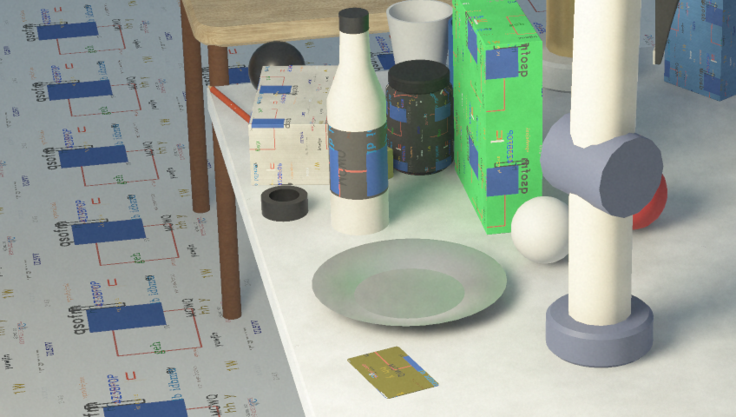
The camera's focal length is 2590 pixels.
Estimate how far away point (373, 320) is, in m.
2.450
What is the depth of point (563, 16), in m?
2.969
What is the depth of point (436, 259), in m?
2.576
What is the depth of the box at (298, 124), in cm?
279.2
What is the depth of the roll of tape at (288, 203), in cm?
270.3
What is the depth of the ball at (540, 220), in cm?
255.1
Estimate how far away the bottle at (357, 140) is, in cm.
270.5
